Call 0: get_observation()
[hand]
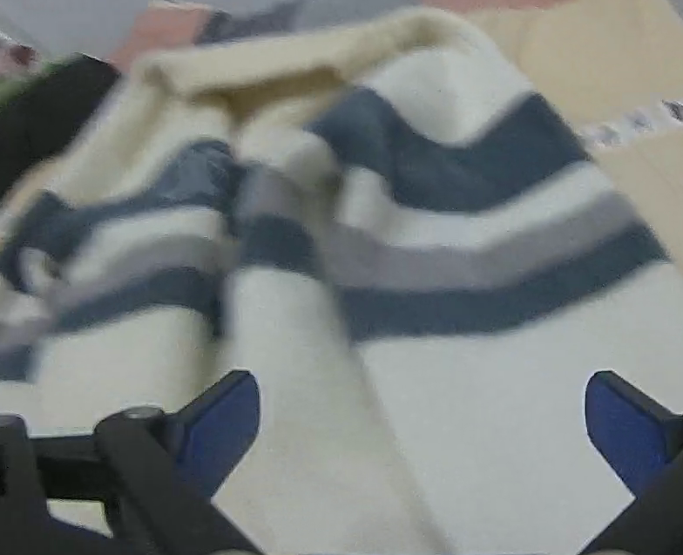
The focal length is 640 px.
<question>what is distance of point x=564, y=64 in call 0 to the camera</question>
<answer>455 mm</answer>
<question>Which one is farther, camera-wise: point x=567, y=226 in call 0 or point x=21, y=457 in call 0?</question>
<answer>point x=567, y=226 in call 0</answer>
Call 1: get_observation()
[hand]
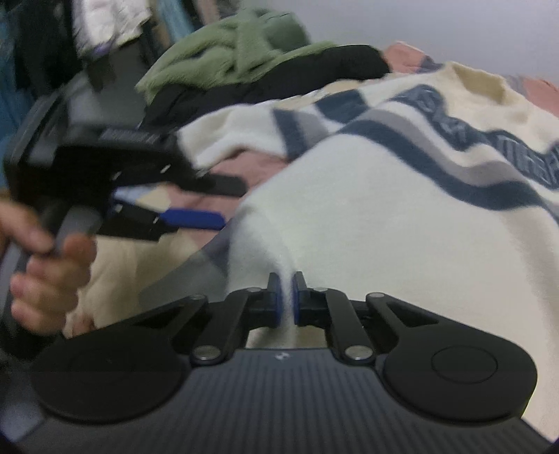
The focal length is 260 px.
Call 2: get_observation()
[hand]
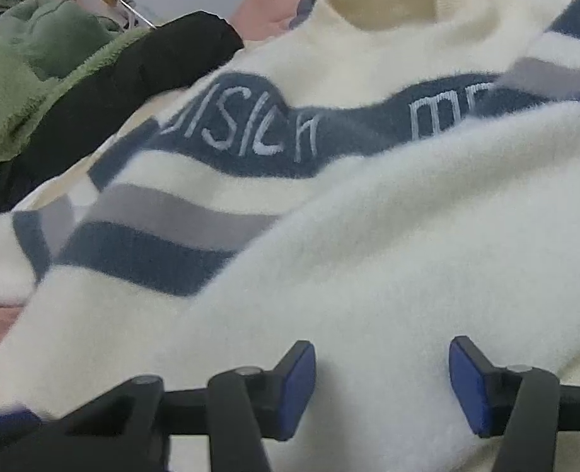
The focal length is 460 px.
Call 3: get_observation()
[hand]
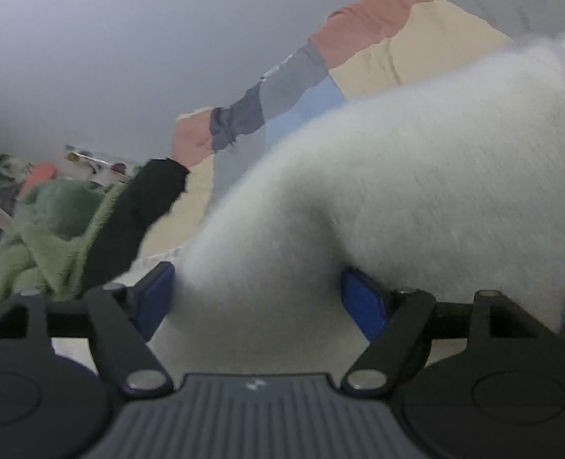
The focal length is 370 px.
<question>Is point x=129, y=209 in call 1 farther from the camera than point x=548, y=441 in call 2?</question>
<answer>yes</answer>
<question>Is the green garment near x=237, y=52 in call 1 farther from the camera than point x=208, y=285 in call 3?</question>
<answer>yes</answer>
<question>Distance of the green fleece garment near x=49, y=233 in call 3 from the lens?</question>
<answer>715 mm</answer>
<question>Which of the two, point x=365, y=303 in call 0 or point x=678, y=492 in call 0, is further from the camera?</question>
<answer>point x=365, y=303 in call 0</answer>
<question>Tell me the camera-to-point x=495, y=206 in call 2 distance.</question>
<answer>178 mm</answer>
